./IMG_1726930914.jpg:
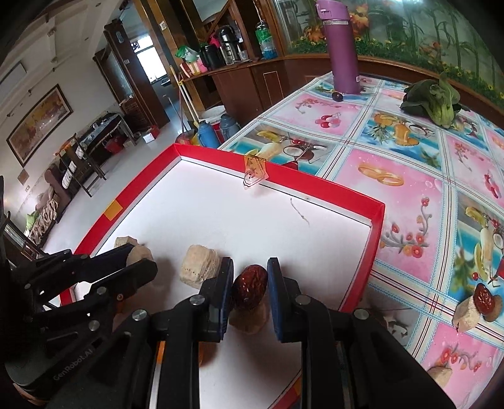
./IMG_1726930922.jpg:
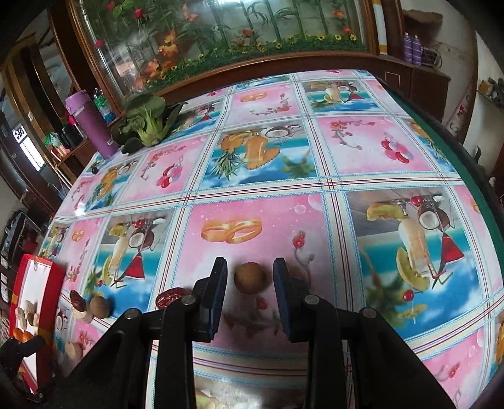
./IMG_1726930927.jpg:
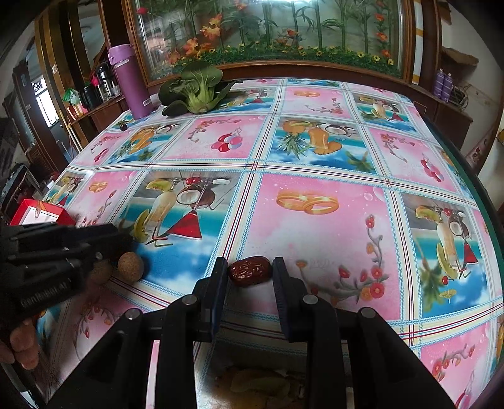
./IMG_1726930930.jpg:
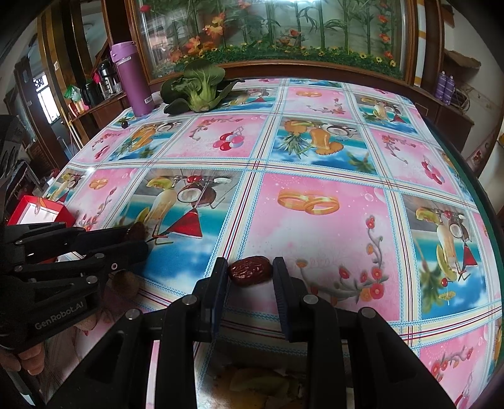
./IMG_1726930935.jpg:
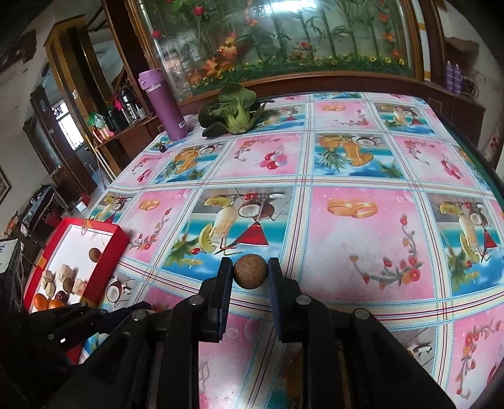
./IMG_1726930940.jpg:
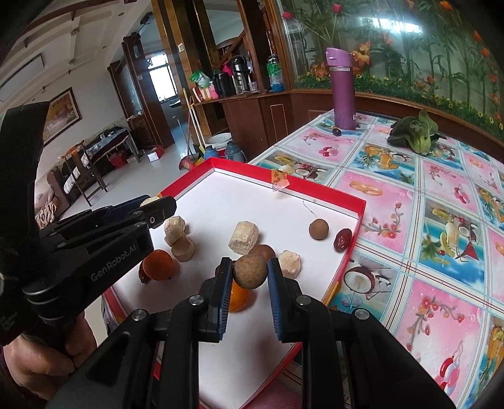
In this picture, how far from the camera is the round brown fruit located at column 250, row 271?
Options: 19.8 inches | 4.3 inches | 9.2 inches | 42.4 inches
4.3 inches
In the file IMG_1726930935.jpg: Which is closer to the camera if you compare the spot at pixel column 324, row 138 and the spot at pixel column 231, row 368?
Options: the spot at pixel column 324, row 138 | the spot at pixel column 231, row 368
the spot at pixel column 231, row 368
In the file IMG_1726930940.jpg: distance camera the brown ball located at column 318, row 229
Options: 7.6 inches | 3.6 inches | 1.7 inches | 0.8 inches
7.6 inches
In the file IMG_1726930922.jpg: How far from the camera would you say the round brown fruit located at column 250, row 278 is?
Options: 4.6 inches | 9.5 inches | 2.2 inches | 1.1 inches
4.6 inches
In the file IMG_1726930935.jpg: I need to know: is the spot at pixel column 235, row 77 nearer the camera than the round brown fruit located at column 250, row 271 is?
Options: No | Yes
No
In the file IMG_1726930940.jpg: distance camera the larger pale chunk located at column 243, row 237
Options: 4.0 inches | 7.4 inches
7.4 inches
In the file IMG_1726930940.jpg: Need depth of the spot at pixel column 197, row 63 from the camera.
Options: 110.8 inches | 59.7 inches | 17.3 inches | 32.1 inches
59.7 inches
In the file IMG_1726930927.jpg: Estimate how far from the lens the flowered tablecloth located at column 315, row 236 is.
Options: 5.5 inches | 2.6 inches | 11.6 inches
5.5 inches
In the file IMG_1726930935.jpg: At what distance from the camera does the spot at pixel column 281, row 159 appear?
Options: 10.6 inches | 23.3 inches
10.6 inches
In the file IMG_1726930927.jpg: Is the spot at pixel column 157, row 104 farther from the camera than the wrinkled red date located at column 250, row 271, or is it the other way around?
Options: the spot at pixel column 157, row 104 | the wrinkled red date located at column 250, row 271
the spot at pixel column 157, row 104
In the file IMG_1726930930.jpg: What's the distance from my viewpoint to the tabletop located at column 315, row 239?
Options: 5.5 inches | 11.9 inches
5.5 inches
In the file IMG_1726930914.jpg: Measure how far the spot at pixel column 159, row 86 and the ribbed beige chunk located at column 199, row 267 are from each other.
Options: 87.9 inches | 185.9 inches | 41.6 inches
185.9 inches
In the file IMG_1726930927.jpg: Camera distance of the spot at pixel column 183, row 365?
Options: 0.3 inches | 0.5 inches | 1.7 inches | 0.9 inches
1.7 inches
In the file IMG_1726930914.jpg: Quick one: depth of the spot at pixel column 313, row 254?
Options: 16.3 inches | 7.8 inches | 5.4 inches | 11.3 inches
5.4 inches
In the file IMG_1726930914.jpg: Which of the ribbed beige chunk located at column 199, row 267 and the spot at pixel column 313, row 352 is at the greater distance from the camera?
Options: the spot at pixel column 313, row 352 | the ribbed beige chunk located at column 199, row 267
the ribbed beige chunk located at column 199, row 267
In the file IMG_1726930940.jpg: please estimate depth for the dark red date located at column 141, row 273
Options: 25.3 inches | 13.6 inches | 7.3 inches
7.3 inches
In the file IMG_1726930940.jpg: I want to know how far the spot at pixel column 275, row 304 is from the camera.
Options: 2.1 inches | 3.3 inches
3.3 inches
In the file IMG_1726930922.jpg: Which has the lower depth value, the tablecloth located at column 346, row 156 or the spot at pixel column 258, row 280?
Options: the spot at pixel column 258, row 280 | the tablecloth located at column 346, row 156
the spot at pixel column 258, row 280
